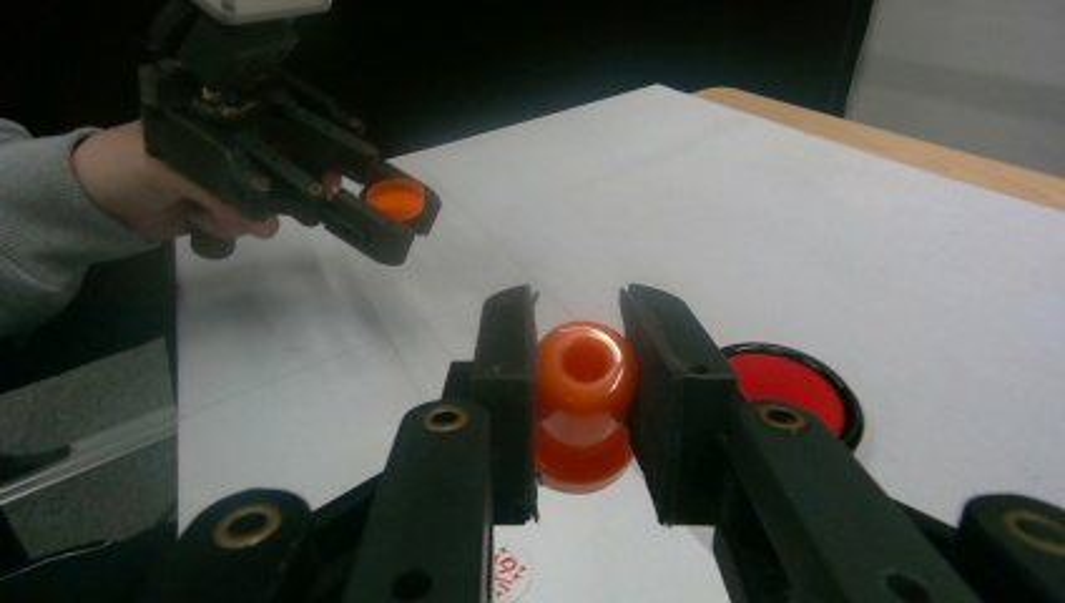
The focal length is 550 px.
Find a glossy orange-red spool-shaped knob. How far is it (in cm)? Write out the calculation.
Position in the image: (586, 358)
Edges: (584, 491), (588, 323)
Apparent size = √((588 − 584)² + (491 − 323)²) = 168 px
True size ≈ 2.7 cm
Distance from the camera = focal length × true size / apparent size = 550 × 2.7 / 168 = 8.8 cm
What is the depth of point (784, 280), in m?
0.304
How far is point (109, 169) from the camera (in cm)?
25.3
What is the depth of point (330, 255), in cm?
37.0
